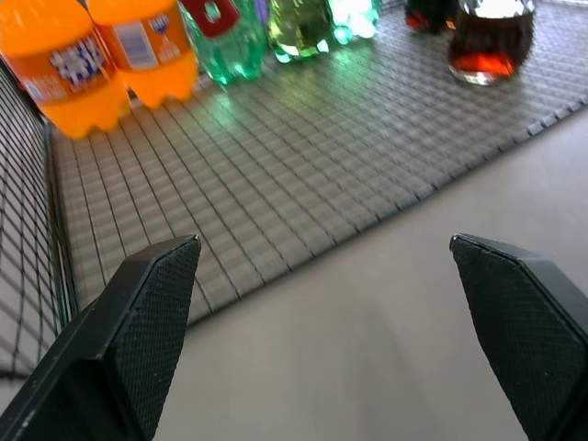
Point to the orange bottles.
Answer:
(101,55)

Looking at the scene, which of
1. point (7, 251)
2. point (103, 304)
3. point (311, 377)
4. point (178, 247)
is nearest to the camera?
point (103, 304)

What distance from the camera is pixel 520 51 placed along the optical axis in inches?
9.53

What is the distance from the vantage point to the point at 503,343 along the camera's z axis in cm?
7.7

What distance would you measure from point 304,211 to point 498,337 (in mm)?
122

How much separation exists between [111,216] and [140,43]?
12.2 centimetres

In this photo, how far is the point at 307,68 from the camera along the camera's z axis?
0.31m

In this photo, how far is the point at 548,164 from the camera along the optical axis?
19.2cm

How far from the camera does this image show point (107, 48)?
243 millimetres

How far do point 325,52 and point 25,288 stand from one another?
0.29 meters

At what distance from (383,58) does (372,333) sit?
0.867 ft

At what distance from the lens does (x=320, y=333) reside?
142 mm

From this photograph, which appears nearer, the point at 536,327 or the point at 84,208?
the point at 536,327

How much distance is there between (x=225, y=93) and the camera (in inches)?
11.85

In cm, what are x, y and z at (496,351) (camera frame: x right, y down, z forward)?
(4.6, 2.9, 8.0)

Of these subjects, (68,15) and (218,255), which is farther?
(68,15)

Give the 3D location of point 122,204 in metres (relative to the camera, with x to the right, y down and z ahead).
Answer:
(-0.104, -0.010, 0.219)

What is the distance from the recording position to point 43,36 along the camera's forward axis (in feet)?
0.71
